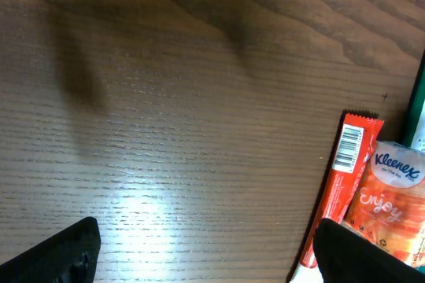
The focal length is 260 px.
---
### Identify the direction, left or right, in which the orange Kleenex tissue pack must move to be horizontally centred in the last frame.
left

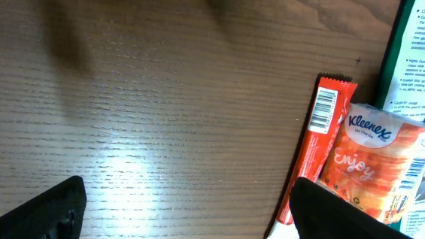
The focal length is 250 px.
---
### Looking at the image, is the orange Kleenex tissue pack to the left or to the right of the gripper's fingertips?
right

